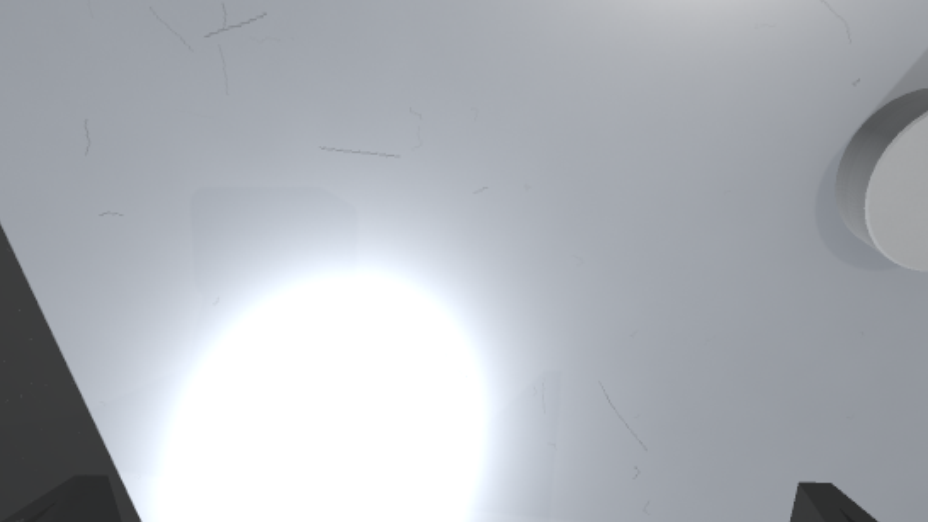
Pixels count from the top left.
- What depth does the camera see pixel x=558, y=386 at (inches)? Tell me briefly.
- Seen from the camera, pixel x=558, y=386 lies at a depth of 9.1 inches.
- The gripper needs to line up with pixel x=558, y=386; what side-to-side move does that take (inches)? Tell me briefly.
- The lateral offset of pixel x=558, y=386 from the gripper fingertips is 0.9 inches right.
